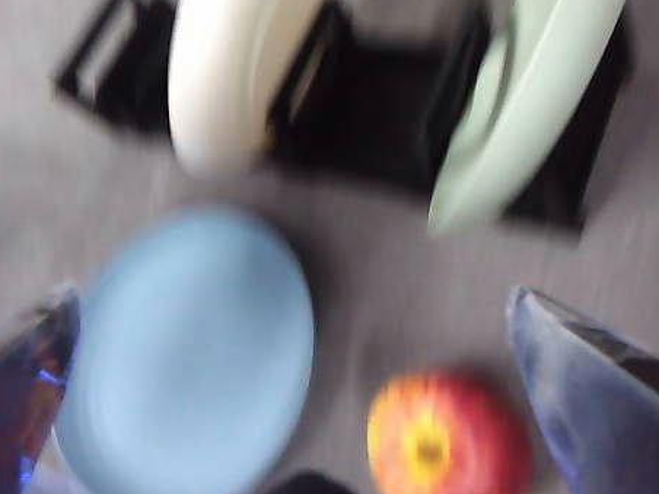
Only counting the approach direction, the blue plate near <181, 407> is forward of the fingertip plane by 22cm.
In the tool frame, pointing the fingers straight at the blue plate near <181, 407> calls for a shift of 7cm to the left and 22cm down.
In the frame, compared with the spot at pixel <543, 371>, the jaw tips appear higher.
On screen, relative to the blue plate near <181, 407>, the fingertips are higher.
